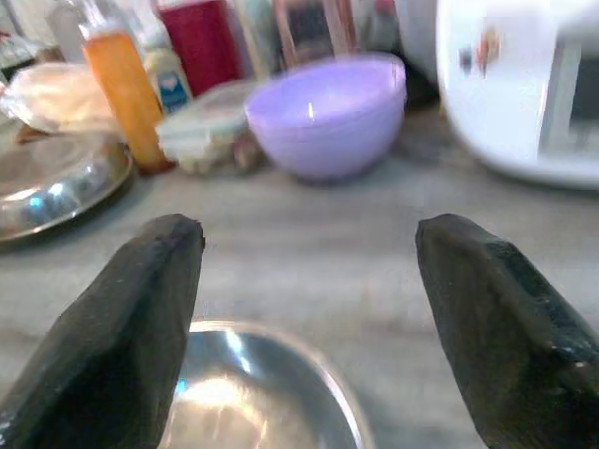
**Question:** is the spot at column 175, row 62 behind the spot at column 2, row 98 depth-wise
1: Yes
2: No
**Answer:** 1

**Question:** Pick the farther one: the spot at column 541, row 97 or the spot at column 383, row 20.
1: the spot at column 541, row 97
2: the spot at column 383, row 20
**Answer:** 2

**Question:** Which is the far one, the spot at column 493, row 278 or the spot at column 87, row 143?
1: the spot at column 493, row 278
2: the spot at column 87, row 143
**Answer:** 2

**Question:** How far from the camera would you say the spot at column 562, row 311 is?
1: 6 centimeters
2: 3 centimeters
**Answer:** 1

**Question:** I want to know how far the spot at column 383, row 20 is from the spot at column 87, row 143.
1: 159 centimeters
2: 75 centimeters
3: 35 centimeters
4: 337 centimeters
**Answer:** 3

